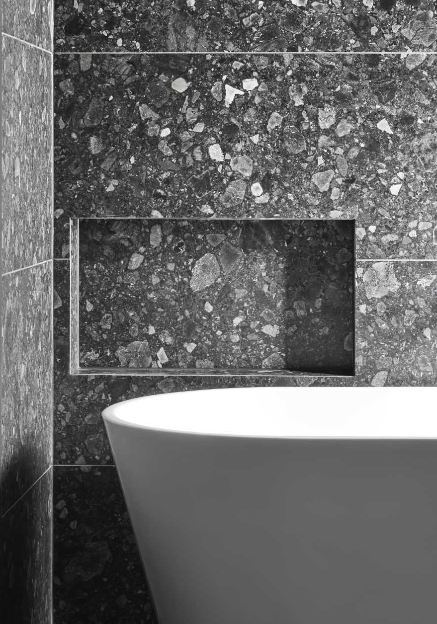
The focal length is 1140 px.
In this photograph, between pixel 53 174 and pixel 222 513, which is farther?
pixel 53 174

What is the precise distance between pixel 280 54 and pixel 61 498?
137 centimetres

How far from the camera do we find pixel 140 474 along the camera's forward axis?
2481 mm

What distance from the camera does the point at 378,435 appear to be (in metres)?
2.38

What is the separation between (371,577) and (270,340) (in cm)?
97

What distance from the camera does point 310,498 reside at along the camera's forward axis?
7.82ft

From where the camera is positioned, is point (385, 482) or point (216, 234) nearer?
point (385, 482)

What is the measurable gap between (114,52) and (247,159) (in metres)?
0.48

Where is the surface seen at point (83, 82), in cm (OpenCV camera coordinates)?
(-38, -64, 315)

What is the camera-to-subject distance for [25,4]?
9.21 ft

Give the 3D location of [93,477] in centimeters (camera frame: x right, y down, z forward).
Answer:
(-35, 45, 323)

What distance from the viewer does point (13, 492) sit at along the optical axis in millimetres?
2805

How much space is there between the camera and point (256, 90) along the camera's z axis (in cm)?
311

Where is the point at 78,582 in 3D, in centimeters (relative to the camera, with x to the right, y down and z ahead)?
(-39, 74, 325)

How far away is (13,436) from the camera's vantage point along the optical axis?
279cm

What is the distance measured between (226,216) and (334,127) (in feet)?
1.28

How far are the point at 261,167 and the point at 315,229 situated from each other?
0.82 feet

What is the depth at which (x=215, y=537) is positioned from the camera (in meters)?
2.43

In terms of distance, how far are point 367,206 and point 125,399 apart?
2.79 ft

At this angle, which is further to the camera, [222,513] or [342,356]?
[342,356]

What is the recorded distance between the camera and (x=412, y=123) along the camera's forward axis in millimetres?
3099
